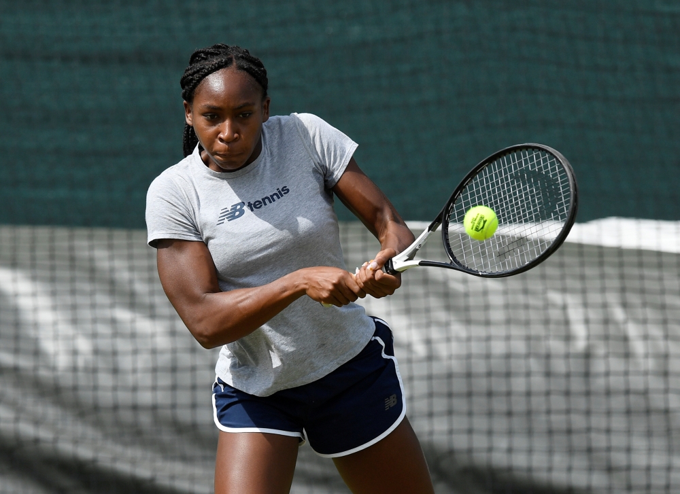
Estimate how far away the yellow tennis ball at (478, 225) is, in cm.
1673.1
